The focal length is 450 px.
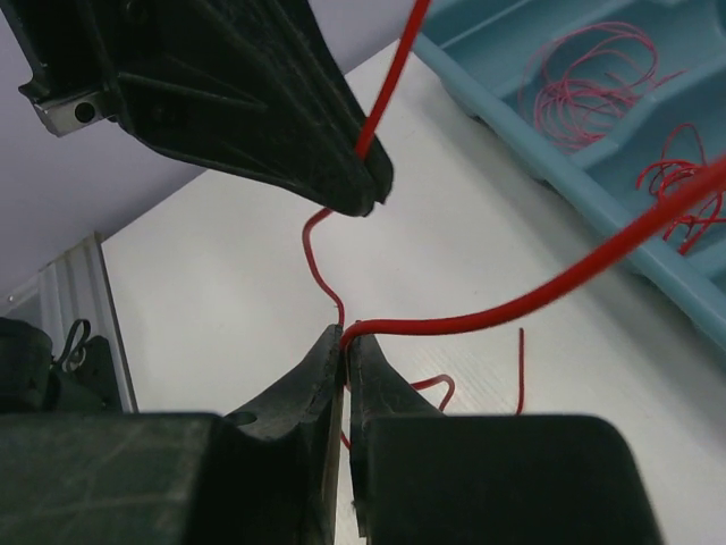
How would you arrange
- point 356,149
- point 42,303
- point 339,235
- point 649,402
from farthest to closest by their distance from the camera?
point 42,303, point 339,235, point 649,402, point 356,149

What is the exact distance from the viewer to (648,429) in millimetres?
284

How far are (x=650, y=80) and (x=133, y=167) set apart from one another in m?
0.610

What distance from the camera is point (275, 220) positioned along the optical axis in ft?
1.675

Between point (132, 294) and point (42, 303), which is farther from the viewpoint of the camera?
point (42, 303)

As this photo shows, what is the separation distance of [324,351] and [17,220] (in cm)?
62.8

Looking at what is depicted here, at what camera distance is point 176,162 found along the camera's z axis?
61.4cm

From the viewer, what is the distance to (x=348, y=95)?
127 millimetres

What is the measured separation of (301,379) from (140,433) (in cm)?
6.3

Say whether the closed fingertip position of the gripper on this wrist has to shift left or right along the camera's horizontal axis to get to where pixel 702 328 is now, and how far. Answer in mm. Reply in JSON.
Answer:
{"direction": "right", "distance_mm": 181}

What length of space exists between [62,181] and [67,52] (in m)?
0.521

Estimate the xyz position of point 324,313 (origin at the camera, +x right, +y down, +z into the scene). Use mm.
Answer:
(-37, 35, 417)

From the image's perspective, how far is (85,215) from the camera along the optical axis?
0.600 metres

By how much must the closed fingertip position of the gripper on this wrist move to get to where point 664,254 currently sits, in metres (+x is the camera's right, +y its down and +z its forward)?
(0.174, -0.031, 0.102)

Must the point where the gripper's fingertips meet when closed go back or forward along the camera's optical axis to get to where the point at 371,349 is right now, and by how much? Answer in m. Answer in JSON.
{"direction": "back", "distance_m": 0.035}

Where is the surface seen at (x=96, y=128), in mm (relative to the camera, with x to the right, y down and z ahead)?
(-329, -180, 543)

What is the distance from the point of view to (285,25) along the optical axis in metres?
0.117

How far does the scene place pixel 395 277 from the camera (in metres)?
0.413

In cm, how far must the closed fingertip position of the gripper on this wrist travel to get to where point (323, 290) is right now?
28.4

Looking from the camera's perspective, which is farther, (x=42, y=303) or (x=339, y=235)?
(x=42, y=303)

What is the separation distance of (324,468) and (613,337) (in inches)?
12.34

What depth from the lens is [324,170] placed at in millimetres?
132

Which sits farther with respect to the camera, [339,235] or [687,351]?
[339,235]

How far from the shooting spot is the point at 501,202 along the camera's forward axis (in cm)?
42.1

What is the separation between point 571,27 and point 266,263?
1.220 ft

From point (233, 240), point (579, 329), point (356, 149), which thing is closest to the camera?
point (356, 149)

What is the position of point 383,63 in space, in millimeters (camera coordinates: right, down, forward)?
(26, -295, 619)
